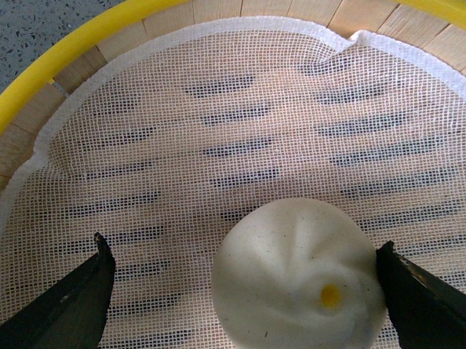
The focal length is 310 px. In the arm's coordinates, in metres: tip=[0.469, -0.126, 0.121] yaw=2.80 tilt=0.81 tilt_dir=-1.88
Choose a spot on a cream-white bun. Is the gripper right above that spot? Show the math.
Cream-white bun: at (297, 286)
Going straight down, the gripper lands at: (241, 258)
Error right in the picture ≈ 0.014 m
Error up in the picture ≈ -0.009 m
Picture right, in the arm's axes = (cos(yaw), sin(yaw)) = (cos(2.80), sin(2.80)) = (-0.942, 0.335)
Picture up, in the arm's axes = (-sin(yaw), cos(yaw)) = (-0.335, -0.942)
Move = error right × picture right + error up × picture up = 0.014 × (-0.942, 0.335) + (-0.009) × (-0.335, -0.942) = (-0.010, 0.013) m
Goal = tip + move = (0.469, -0.126) + (-0.010, 0.013) = (0.459, -0.113) m
Distance to move = √((-0.010)² + 0.013²) = 0.016 m
Lined up (within 0.02 m)? 0.016 < 0.02, so yes
